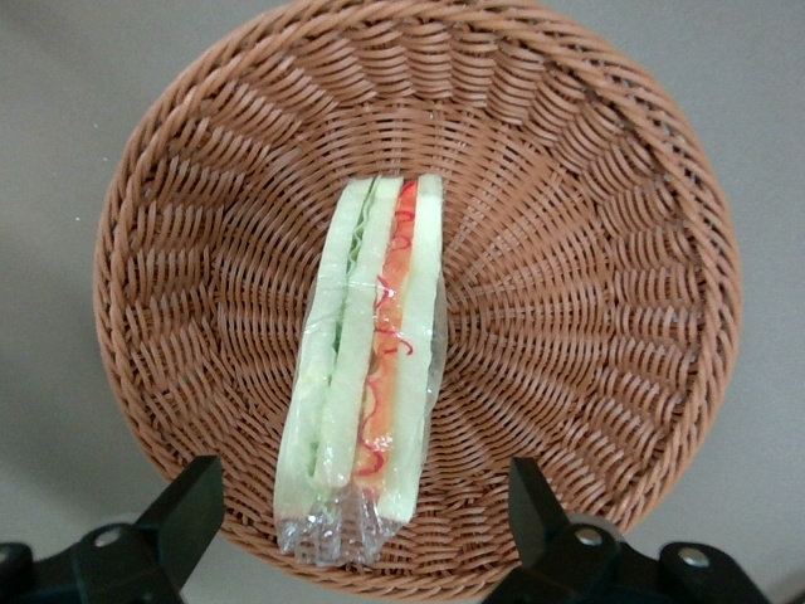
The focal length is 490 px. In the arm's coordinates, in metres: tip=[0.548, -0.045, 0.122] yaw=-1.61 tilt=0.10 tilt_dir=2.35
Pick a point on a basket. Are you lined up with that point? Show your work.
Basket: pixel (605, 203)
Where the gripper would land: (370, 462)
Offset right in the picture ~ 0.104 m
Offset up in the picture ~ 0.083 m
Picture right, in the arm's axes = (cos(yaw), sin(yaw)) = (cos(-1.61), sin(-1.61)) = (-0.039, -0.999)
Picture up, in the arm's axes = (-sin(yaw), cos(yaw)) = (0.999, -0.039)
Move = offset right * picture right + offset up * picture up = 0.104 * (-0.039, -0.999) + 0.083 * (0.999, -0.039) = (0.079, -0.107) m
Goal = tip + move = (0.548, -0.045) + (0.079, -0.107) = (0.627, -0.152) m
Distance to move = sqrt(0.079**2 + (-0.107)**2) = 0.133 m
Lined up (within 0.02 m)? 0.133 >= 0.02, so no
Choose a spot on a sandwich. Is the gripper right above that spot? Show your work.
Sandwich: pixel (366, 364)
Where the gripper would land: (370, 462)
Offset right in the picture ~ -0.004 m
Offset up in the picture ~ 0.027 m
Picture right, in the arm's axes = (cos(yaw), sin(yaw)) = (cos(-1.61), sin(-1.61)) = (-0.039, -0.999)
Picture up, in the arm's axes = (-sin(yaw), cos(yaw)) = (0.999, -0.039)
Move = offset right * picture right + offset up * picture up = -0.004 * (-0.039, -0.999) + 0.027 * (0.999, -0.039) = (0.027, 0.003) m
Goal = tip + move = (0.548, -0.045) + (0.027, 0.003) = (0.575, -0.042) m
Distance to move = sqrt(0.027**2 + 0.003**2) = 0.027 m
Lined up (within 0.02 m)? 0.027 >= 0.02, so no
